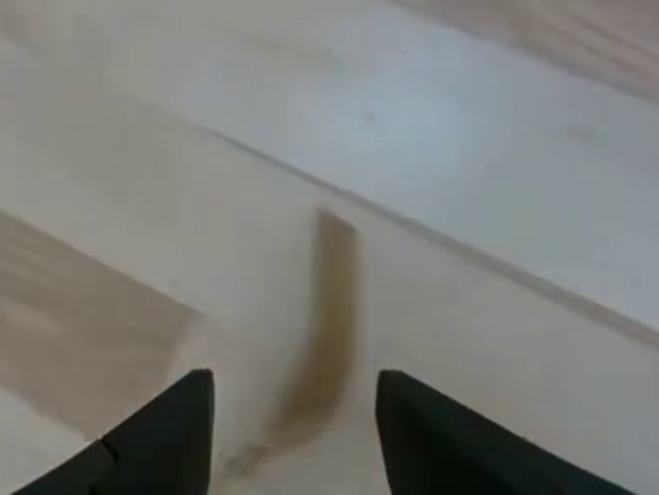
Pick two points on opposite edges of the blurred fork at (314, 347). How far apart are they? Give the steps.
True span ≈ 6.0 cm
Edge pixels: (275, 456), (356, 234)
Span in pixels = √((356 - 275)² + (456 - 234)²) = 236 px
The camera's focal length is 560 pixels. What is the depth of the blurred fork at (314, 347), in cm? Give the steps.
Distance = focal length · true span / span in pixels = 560 · 6.0 / 236 = 14.2 cm
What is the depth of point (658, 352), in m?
0.123
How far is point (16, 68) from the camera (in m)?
0.159
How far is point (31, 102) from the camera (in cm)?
15.8
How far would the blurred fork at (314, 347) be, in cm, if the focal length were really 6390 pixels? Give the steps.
Distance = focal length · true span / span in pixels = 6390 · 6.0 / 236 = 162.5 cm
